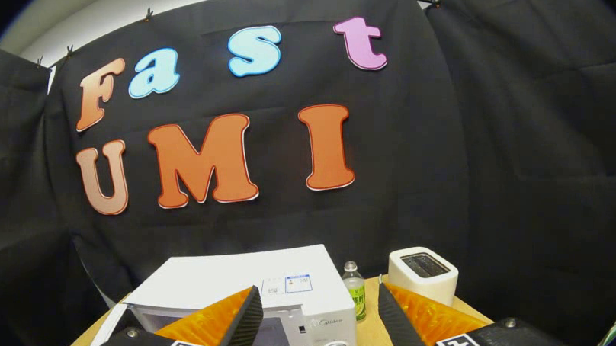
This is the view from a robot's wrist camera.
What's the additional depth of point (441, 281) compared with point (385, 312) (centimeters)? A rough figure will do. About 32 cm
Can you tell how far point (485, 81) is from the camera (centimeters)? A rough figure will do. About 72 cm
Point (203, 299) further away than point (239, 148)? No
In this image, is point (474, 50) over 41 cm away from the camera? Yes
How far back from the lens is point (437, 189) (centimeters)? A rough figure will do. About 86 cm
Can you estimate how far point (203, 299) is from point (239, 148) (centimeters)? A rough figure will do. About 53 cm
